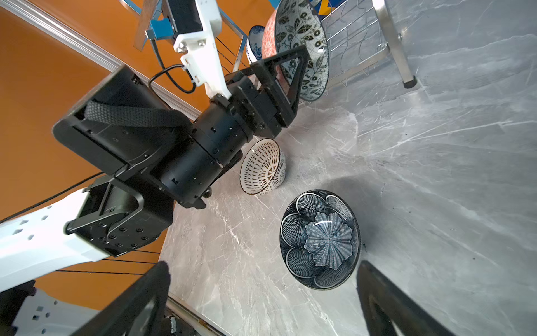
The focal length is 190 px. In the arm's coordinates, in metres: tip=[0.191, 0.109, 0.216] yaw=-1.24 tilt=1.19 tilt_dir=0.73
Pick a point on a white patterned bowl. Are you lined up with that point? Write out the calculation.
White patterned bowl: pixel (261, 168)
Spot straight below the gripper: (388, 284)
Gap right in the picture ≈ -0.189 m
Gap up in the picture ≈ 0.218 m
Picture right, in the arm's axes = (cos(yaw), sin(yaw)) = (cos(-1.24), sin(-1.24)) = (0.325, -0.946)
Picture up, in the arm's axes = (-sin(yaw), cos(yaw)) = (0.946, 0.325)
Move = gap right * picture right + gap up * picture up = -0.189 * (0.325, -0.946) + 0.218 * (0.946, 0.325) = (0.145, 0.250) m
New position = tip + move = (0.191, 0.109) + (0.145, 0.250) = (0.336, 0.359) m
Distance to move = sqrt(0.145^2 + 0.250^2) = 0.289 m
Lined up (within 0.02 m)? 0.289 >= 0.02, so no
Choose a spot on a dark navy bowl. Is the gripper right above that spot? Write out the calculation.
Dark navy bowl: pixel (319, 238)
Spot straight below the gripper: (388, 284)
Gap right in the picture ≈ -0.073 m
Gap up in the picture ≈ 0.057 m
Picture right, in the arm's axes = (cos(yaw), sin(yaw)) = (cos(-1.24), sin(-1.24)) = (0.325, -0.946)
Picture up, in the arm's axes = (-sin(yaw), cos(yaw)) = (0.946, 0.325)
Move = gap right * picture right + gap up * picture up = -0.073 * (0.325, -0.946) + 0.057 * (0.946, 0.325) = (0.030, 0.088) m
New position = tip + move = (0.191, 0.109) + (0.030, 0.088) = (0.221, 0.197) m
Distance to move = sqrt(0.030^2 + 0.088^2) = 0.093 m
Lined up (within 0.02 m)? 0.093 >= 0.02, so no
